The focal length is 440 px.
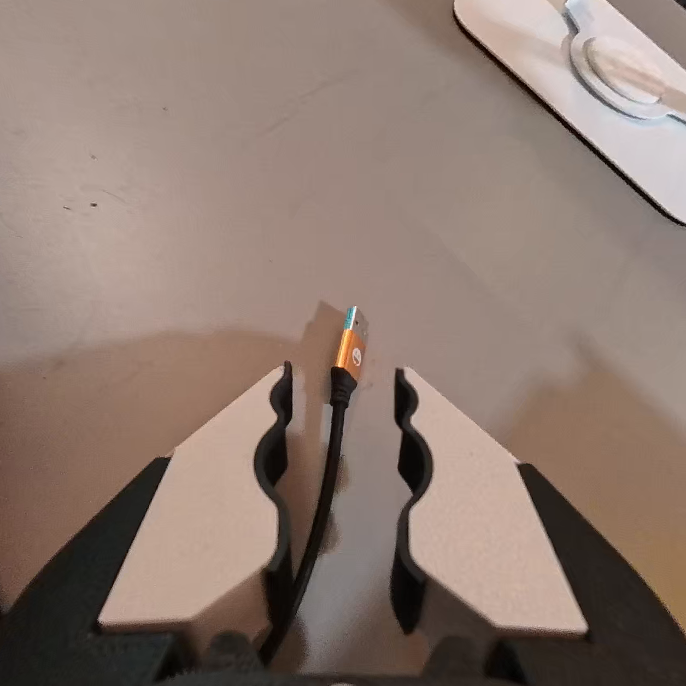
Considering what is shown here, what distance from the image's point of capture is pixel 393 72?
28.2 centimetres

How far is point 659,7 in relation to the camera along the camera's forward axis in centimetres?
43.9

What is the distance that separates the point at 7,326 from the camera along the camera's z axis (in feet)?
0.495

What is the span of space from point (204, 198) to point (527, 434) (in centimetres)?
17.2

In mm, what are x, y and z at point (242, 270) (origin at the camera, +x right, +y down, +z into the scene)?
(-41, -27, 188)

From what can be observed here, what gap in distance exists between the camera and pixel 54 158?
0.622ft

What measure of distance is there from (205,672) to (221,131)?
22.2 centimetres

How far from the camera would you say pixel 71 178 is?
18.7 cm

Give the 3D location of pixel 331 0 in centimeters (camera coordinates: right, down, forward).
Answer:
(-0.7, -19.9, 29.9)

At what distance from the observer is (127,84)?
22.0 cm

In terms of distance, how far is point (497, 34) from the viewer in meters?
0.328

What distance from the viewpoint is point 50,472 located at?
5.18 inches

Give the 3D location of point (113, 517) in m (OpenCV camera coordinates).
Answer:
(-0.041, 0.032, 0.075)

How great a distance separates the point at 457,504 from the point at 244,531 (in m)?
0.039

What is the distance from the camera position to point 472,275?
222 mm

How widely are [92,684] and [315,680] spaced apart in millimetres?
29

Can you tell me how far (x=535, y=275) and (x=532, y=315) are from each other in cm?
2.6
